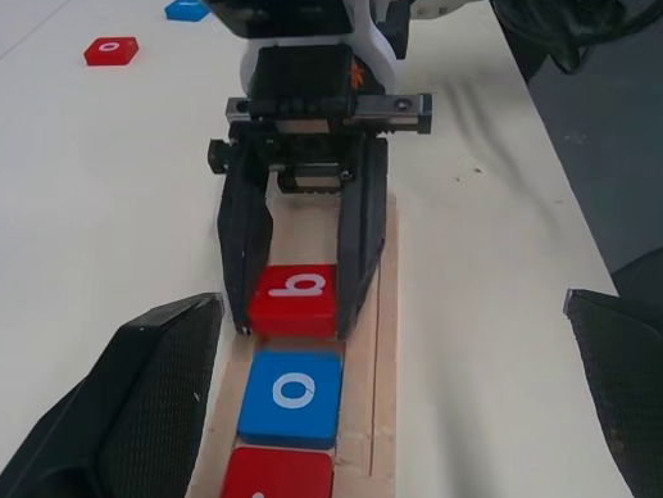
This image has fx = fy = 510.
The vector from the wooden tray at (x=373, y=375) to pixel (x=625, y=380) has a length of ten centimetres.
The vector from pixel (x=505, y=136) to pixel (x=25, y=40) has a length of forty centimetres.
The wooden tray at (x=373, y=375) appears at a camera distance of seventeen centimetres.
The nearer to the camera, of pixel (x=591, y=285) and pixel (x=625, y=380), is pixel (x=625, y=380).
The range from the camera to pixel (x=477, y=375) is seventeen centimetres.
The estimated distance from pixel (x=591, y=285) to pixel (x=477, y=375) is seven centimetres.
